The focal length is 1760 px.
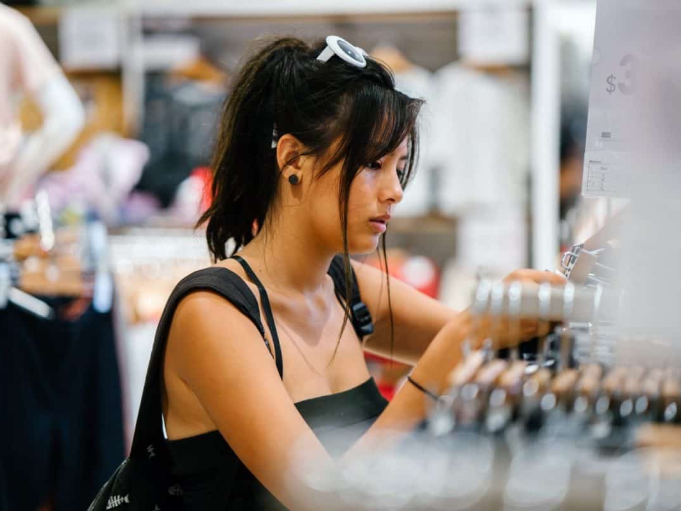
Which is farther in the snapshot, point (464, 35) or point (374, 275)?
point (464, 35)

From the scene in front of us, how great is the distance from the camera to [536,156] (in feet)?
22.7

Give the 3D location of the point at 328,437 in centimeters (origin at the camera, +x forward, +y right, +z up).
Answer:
(246, -2, -25)

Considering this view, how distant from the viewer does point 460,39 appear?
285 inches

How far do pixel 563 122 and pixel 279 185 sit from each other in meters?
4.46

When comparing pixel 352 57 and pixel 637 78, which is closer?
pixel 637 78

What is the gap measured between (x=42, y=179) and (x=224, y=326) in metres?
4.97

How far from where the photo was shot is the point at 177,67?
7496 mm

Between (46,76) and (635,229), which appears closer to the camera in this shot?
(635,229)

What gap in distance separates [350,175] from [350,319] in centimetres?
59

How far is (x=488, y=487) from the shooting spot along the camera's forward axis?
1.47 metres

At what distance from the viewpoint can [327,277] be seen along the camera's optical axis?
2.95 m

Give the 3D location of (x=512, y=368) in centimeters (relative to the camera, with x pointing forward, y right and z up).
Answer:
(187, 18, -12)

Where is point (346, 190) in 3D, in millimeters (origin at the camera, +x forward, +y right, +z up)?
(2402, 8, 88)

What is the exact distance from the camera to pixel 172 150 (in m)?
7.39

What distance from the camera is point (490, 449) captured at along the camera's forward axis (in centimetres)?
161

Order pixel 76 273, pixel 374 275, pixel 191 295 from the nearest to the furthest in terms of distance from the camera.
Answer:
1. pixel 191 295
2. pixel 374 275
3. pixel 76 273

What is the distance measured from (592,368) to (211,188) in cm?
107

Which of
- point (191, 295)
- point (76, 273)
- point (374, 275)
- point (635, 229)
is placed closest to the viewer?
point (635, 229)

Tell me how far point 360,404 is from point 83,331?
1959mm

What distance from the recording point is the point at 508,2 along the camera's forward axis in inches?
275

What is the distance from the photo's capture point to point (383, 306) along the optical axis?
3084mm

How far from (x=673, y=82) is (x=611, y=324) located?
26cm
